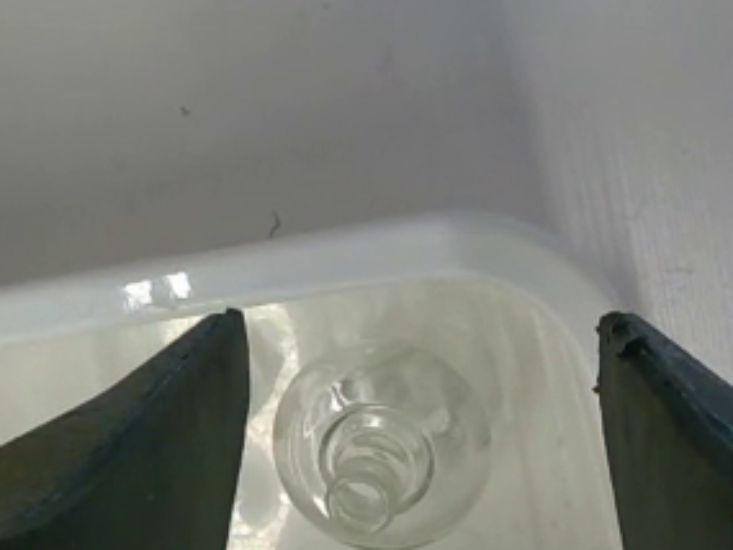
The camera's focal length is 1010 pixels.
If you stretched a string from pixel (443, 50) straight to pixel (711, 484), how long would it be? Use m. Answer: About 0.31 m.
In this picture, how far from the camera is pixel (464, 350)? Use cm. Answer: About 40 cm.
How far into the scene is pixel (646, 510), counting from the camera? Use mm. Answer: About 117 mm.
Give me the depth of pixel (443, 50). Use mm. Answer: About 381 mm.
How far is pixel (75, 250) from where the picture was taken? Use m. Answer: About 0.42 m.
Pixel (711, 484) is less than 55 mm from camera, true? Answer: No.
